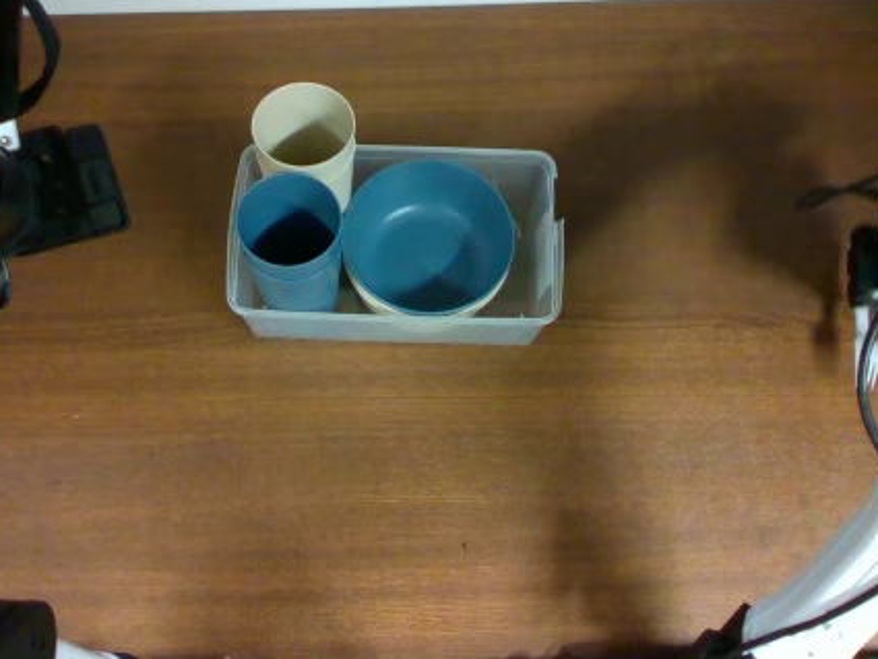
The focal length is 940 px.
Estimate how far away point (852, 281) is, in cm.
84.7
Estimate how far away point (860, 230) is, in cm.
85.5
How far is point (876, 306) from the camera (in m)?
0.86
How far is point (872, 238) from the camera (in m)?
0.85
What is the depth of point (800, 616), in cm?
64.2
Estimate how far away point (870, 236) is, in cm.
85.4
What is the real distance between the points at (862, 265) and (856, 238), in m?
0.03
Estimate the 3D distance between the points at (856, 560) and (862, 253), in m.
0.34
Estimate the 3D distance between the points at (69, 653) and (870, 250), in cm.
73.6
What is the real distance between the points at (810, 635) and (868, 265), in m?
0.36
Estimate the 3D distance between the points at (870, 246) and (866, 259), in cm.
1.4
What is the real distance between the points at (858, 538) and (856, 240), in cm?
34.4
